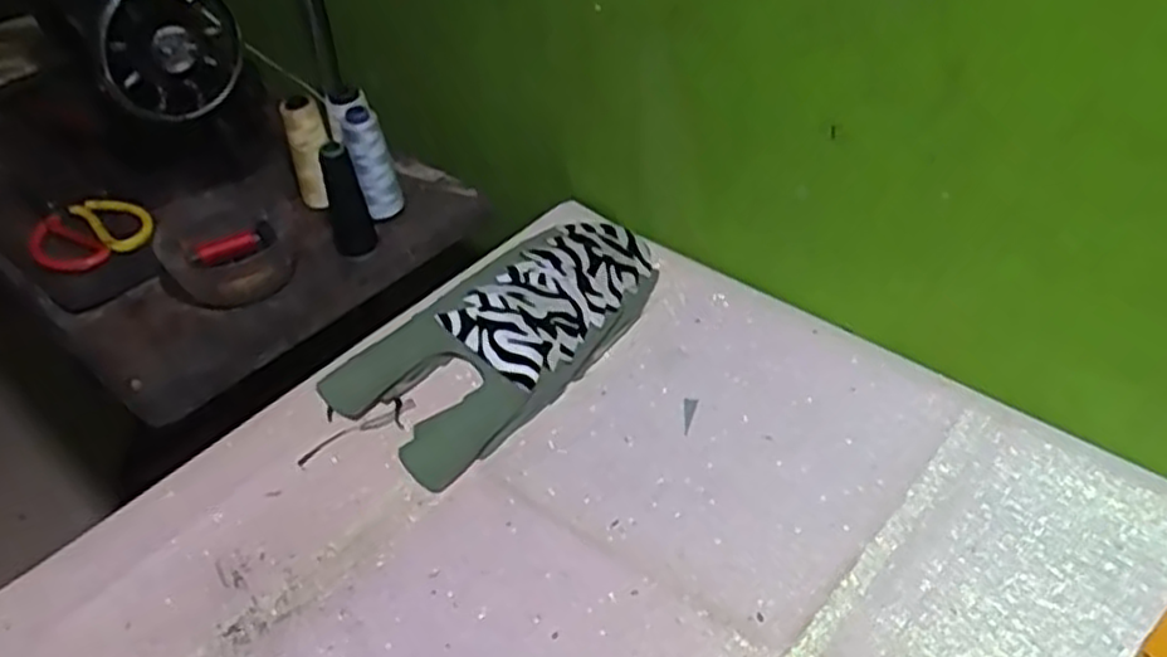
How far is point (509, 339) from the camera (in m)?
0.72
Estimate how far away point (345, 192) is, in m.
0.81
